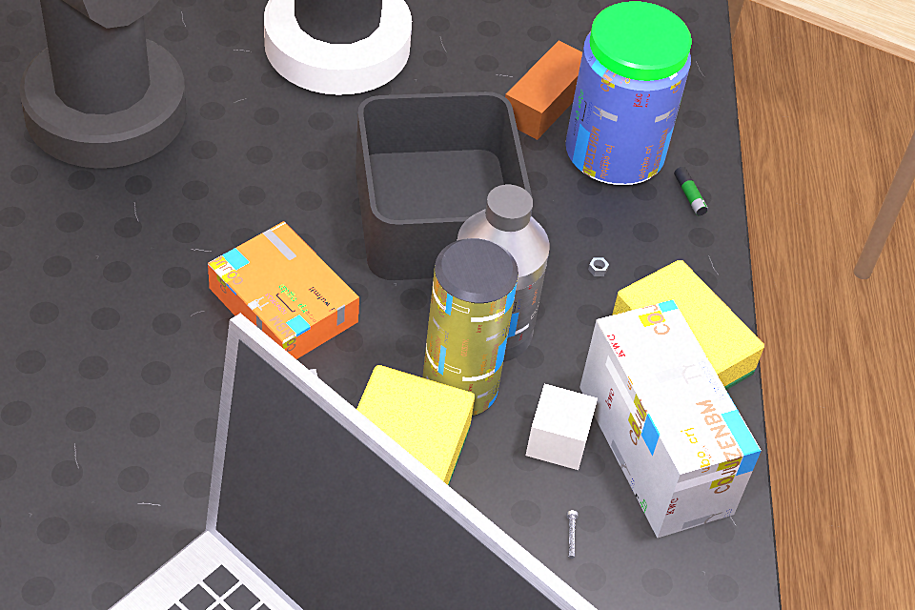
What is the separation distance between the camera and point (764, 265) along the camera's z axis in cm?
243.6

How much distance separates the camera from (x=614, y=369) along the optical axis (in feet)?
3.345

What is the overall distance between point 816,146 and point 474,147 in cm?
151.9

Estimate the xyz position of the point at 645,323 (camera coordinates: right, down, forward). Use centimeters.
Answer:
(12.5, 1.2, 102.9)

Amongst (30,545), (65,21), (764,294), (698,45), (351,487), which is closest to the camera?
(351,487)

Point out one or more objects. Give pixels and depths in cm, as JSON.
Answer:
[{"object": "jar", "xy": [628, 92], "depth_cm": 113.2}, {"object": "box", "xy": [284, 290], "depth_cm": 108.5}]

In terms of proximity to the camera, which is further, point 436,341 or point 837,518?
point 837,518

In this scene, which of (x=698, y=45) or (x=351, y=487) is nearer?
(x=351, y=487)

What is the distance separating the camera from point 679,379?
100.2cm

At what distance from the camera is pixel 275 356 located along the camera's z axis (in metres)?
0.836

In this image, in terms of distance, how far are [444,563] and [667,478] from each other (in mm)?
215

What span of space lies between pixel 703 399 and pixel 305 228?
1.117 feet

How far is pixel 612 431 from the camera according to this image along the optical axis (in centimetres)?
104.9

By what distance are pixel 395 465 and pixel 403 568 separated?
72 mm

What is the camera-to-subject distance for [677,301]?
110.1 cm

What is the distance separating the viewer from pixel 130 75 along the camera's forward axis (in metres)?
1.155

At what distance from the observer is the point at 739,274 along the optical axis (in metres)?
1.168

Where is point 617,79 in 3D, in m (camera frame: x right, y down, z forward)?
(0.116, -0.164, 1.131)
